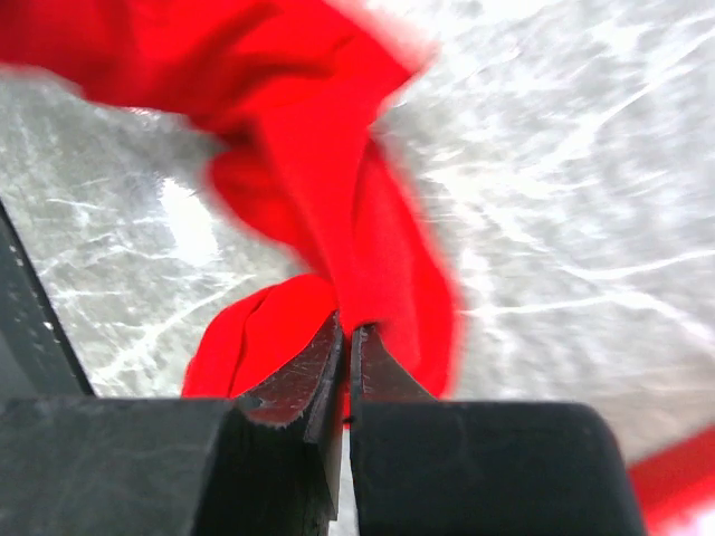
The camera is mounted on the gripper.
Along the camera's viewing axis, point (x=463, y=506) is 29 mm out.
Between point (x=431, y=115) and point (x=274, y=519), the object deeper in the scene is point (x=431, y=115).
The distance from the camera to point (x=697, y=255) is 373 mm.
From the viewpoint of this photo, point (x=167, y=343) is 339 mm away.
